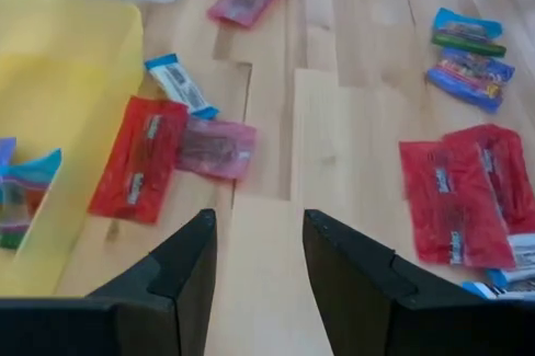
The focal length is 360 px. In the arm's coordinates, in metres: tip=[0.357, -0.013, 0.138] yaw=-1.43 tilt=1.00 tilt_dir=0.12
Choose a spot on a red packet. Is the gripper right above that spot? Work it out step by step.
Red packet: at (138, 159)
Going straight down, the gripper lands at: (237, 329)
Error right in the picture: about -0.077 m
Error up in the picture: about 0.120 m
Picture right, in the arm's axes = (cos(yaw), sin(yaw)) = (cos(-1.43), sin(-1.43)) = (0.140, -0.990)
Picture up, in the arm's axes = (-sin(yaw), cos(yaw)) = (0.990, 0.140)
Move = error right * picture right + error up * picture up = -0.077 * (0.140, -0.990) + 0.120 * (0.990, 0.140) = (0.108, 0.093) m
New position = tip + move = (0.357, -0.013) + (0.108, 0.093) = (0.465, 0.080) m
Length of the move = sqrt(0.108^2 + 0.093^2) = 0.143 m
Lined up (within 0.02 m)? 0.143 >= 0.02, so no
